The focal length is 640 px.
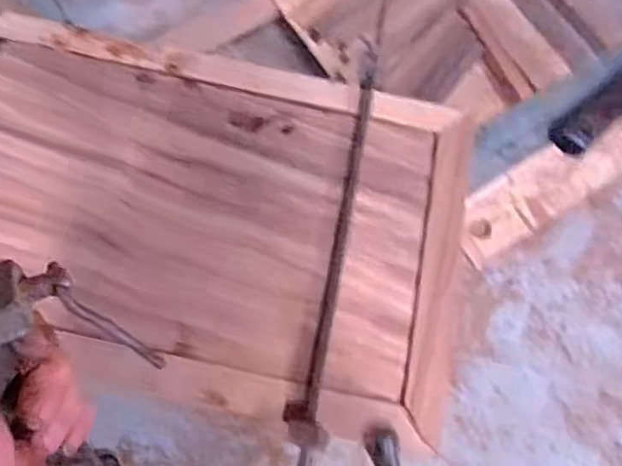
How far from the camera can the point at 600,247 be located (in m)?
1.426

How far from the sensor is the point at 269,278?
0.589 meters

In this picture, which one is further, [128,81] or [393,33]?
[393,33]

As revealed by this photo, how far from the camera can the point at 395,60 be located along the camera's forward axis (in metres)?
1.245

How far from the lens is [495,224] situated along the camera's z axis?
1236 millimetres

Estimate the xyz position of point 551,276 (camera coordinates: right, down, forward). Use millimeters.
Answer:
(510, 95, 1412)

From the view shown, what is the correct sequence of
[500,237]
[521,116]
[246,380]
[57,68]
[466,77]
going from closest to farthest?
[246,380] → [57,68] → [521,116] → [500,237] → [466,77]

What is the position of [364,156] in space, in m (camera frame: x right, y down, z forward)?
(0.051, -0.075, 0.635)

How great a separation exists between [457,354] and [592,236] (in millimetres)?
393

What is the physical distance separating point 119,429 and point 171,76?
2.625 feet

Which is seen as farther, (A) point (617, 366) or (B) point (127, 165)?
(A) point (617, 366)

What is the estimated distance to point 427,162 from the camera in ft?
2.129

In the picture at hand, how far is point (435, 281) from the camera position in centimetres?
60.5

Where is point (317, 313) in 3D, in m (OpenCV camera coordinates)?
(0.005, 0.073, 0.574)

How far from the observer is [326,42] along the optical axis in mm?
1315

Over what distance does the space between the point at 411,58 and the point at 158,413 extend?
0.844m

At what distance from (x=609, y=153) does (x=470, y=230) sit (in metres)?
0.353

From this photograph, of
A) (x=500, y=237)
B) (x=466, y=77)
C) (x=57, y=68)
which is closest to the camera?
(x=57, y=68)

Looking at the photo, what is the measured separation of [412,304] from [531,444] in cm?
83.6

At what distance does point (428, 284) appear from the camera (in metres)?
0.603

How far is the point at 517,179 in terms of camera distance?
1270 millimetres

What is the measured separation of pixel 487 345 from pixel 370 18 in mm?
716

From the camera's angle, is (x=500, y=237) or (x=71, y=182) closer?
(x=71, y=182)
